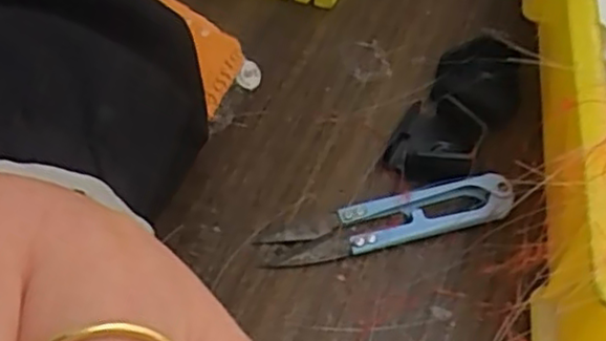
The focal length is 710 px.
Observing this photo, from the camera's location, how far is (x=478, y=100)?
32.9cm

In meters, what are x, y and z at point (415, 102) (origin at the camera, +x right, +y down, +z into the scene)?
(0.050, -0.030, 0.319)

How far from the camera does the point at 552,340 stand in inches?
9.83

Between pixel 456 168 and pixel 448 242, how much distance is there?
0.100ft

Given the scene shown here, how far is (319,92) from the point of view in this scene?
13.00 inches

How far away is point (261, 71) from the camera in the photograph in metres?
0.336

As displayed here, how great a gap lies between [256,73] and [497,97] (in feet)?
0.365

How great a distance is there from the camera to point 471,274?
272mm

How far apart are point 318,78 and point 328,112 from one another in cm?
2.5

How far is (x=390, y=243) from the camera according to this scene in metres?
0.278

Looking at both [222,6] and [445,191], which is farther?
[222,6]

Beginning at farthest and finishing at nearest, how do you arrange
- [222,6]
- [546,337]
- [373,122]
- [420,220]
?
[222,6] > [373,122] > [420,220] > [546,337]

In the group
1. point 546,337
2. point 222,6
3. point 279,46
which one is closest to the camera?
point 546,337

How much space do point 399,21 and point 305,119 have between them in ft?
0.292

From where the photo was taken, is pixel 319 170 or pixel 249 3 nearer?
pixel 319 170

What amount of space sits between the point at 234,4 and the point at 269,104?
0.279 ft

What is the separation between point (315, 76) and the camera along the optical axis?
1.107ft

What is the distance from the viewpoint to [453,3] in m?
0.373

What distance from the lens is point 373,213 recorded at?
0.940 ft

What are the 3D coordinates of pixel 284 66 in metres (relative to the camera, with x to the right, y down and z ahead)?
(-0.009, -0.050, 0.340)

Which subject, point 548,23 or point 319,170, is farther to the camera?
point 548,23

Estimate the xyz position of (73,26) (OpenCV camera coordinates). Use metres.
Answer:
(-0.071, -0.045, 0.219)

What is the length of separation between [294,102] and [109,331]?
256mm
